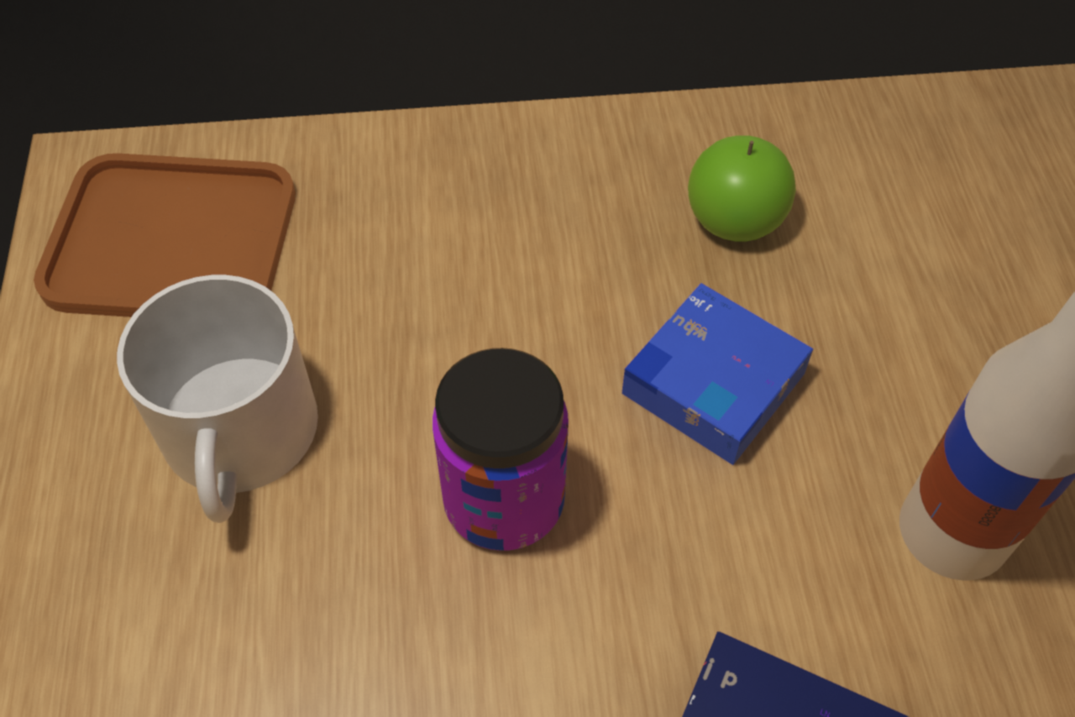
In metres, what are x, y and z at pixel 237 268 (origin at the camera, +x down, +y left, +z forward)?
(-0.057, 0.190, 0.723)

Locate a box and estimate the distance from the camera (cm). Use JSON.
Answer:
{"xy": [715, 372], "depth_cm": 64.9}

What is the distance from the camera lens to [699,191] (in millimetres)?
708

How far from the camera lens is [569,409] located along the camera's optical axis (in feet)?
2.194

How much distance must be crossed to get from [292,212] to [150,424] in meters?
0.208

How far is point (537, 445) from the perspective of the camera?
53.6 centimetres

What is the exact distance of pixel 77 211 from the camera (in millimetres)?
748

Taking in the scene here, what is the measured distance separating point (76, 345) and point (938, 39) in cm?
186.9

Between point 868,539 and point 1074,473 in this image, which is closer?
point 1074,473

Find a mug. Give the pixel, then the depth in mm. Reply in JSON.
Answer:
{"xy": [215, 368], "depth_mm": 679}

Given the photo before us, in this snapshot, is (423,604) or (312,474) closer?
(423,604)

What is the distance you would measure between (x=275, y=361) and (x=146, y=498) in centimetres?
10.7

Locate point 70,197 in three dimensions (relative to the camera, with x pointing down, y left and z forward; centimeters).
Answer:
(-10.5, 30.5, 74.5)

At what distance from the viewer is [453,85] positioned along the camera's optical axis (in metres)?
2.065

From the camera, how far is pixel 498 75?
207.9cm

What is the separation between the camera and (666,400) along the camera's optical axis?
645 millimetres

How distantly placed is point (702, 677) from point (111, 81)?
1855 mm

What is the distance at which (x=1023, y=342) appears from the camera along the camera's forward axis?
49.8cm

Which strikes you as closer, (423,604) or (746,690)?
(746,690)
